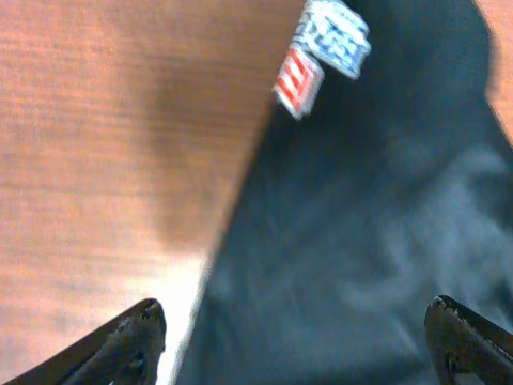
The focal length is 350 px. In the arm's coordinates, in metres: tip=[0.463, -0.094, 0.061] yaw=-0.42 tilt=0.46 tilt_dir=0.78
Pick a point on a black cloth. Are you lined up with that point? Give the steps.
Black cloth: pixel (390, 215)
Where the gripper would land: (268, 261)
Offset right in the image: about 0.060 m
Offset up in the image: about 0.021 m
Image right, in the arm's axes = (cos(yaw), sin(yaw)) = (cos(-0.42), sin(-0.42)) = (0.913, -0.408)
Image up, in the arm's axes = (-sin(yaw), cos(yaw)) = (0.408, 0.913)
Move = offset right * image right + offset up * image up = 0.060 * (0.913, -0.408) + 0.021 * (0.408, 0.913) = (0.063, -0.005) m
New position = tip + move = (0.463, -0.094) + (0.063, -0.005) = (0.526, -0.099) m
Length of the move = sqrt(0.063^2 + (-0.005)^2) = 0.063 m
Lined up (within 0.02 m)? 0.063 >= 0.02, so no
